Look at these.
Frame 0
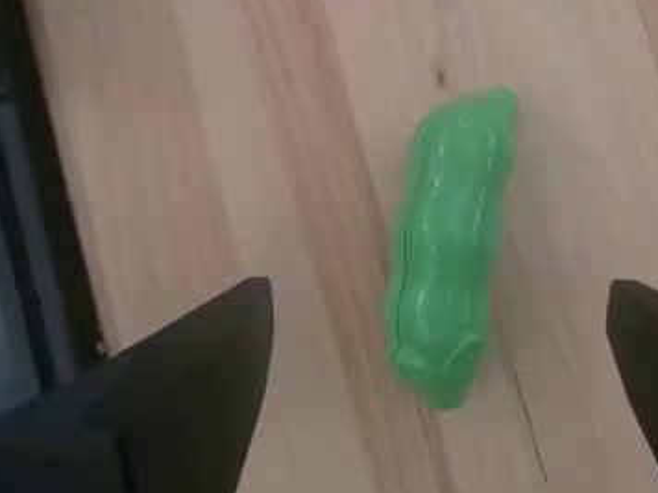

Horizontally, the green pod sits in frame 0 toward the right.
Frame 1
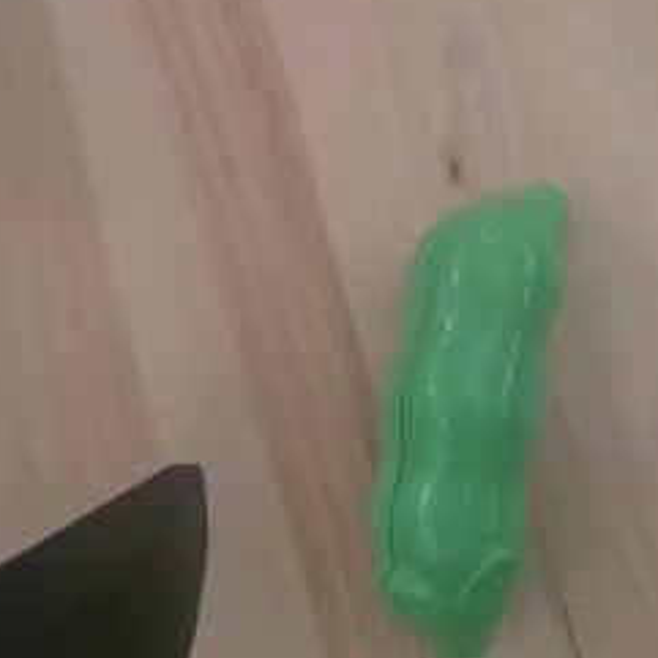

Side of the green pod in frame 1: right.
